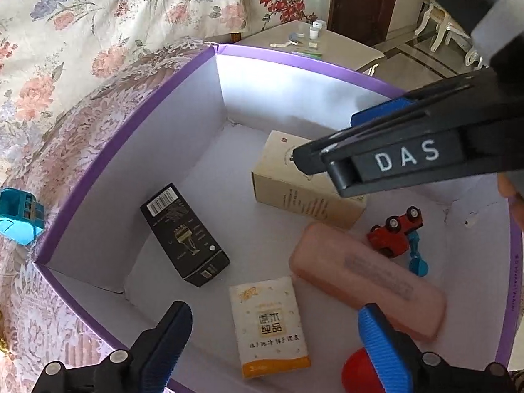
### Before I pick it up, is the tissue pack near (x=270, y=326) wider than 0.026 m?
Yes.

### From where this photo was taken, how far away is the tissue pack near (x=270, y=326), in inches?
7.2

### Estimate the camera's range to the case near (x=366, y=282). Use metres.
0.191

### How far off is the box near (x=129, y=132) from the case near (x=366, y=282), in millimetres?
216

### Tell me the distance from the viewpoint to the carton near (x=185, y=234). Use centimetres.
19.7

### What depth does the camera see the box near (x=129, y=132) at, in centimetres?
15.7

